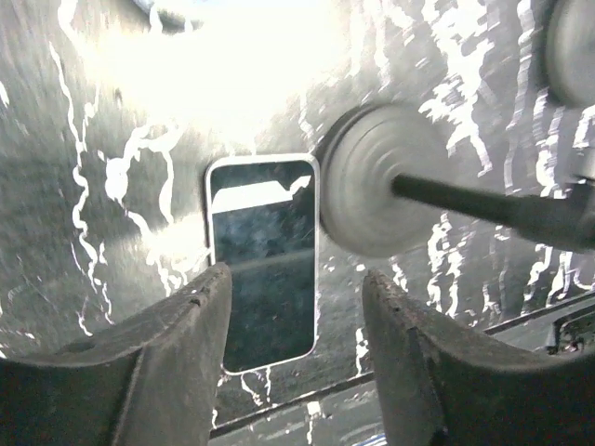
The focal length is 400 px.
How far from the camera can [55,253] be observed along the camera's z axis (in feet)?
0.718

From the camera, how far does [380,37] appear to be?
26.7 centimetres

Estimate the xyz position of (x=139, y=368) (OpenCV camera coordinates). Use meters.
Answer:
(-0.027, 0.025, 0.067)

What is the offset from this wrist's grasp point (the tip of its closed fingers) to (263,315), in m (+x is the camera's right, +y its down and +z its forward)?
(-0.022, 0.044, 0.125)

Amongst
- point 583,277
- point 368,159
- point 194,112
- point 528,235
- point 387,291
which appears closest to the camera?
point 387,291

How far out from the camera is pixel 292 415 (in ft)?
1.030

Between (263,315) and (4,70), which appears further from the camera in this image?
(263,315)

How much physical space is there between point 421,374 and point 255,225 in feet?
0.614

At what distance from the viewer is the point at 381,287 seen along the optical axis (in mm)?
118

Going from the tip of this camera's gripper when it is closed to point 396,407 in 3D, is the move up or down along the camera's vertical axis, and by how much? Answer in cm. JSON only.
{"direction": "down", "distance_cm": 2.6}

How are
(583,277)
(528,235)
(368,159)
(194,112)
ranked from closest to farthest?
(528,235), (194,112), (368,159), (583,277)

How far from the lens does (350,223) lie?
0.915ft

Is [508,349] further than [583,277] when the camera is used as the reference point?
No

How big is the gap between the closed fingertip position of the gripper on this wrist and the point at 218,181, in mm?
110

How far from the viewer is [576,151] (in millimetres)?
377

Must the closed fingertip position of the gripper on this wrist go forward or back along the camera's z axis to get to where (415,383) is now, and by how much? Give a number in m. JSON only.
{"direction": "back", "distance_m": 0.067}

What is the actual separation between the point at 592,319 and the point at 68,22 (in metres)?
0.557

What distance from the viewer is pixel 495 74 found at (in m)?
0.315

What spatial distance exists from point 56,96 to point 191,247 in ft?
0.353

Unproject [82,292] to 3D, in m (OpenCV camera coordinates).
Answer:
(-0.123, 0.040, 0.229)

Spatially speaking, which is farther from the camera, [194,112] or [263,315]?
[263,315]

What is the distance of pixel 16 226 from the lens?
0.208 m

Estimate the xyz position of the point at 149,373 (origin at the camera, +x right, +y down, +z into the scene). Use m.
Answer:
(-0.026, 0.027, 0.071)

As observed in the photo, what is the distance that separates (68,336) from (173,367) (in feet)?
0.607

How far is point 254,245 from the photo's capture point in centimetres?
25.8

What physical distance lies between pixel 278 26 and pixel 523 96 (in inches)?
8.74

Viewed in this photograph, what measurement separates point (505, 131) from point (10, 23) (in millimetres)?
341
